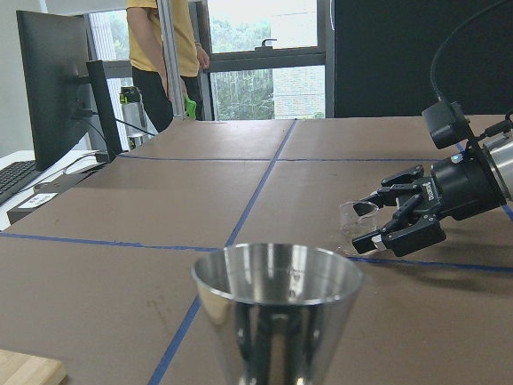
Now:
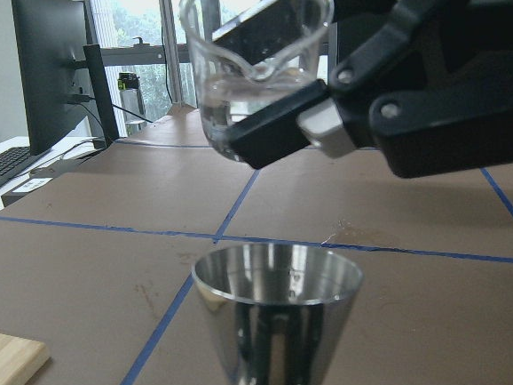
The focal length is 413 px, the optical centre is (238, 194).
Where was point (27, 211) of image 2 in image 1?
[34, 227]
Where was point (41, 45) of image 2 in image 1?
[45, 63]
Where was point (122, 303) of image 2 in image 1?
[134, 319]
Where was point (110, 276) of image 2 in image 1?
[121, 293]
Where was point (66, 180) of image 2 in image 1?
[71, 195]
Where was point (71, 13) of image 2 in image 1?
[74, 30]
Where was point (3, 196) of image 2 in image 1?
[8, 213]
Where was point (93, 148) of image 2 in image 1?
[96, 162]
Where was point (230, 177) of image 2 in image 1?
[235, 190]
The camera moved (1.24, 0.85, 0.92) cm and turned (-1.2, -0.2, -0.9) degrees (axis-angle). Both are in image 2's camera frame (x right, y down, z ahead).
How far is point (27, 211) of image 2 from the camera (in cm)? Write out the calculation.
Same point in image 1: (34, 227)
Lens distortion: small
With the camera's turn undone = (34, 227) rotated by (1.2, 0.2, 0.9) degrees = (36, 215)
Parallax in x = 36 − 27 = 9 px, too small to triangulate
Estimated depth ≈ 69.6 cm
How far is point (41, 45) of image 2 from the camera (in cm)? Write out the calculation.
Same point in image 1: (45, 63)
Lens distortion: small
With the camera's turn undone = (45, 63) rotated by (1.2, 0.2, 0.9) degrees = (48, 51)
Parallax in x = 48 − 41 = 7 px, too small to triangulate
Estimated depth ≈ 86.9 cm
